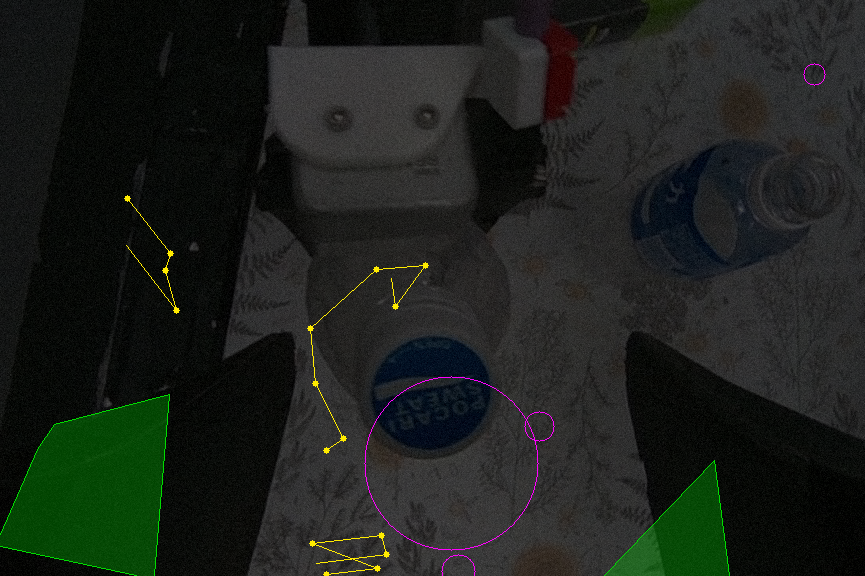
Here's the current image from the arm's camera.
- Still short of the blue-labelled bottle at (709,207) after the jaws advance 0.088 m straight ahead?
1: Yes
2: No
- 1
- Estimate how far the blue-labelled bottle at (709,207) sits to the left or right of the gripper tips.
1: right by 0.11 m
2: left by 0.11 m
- 1
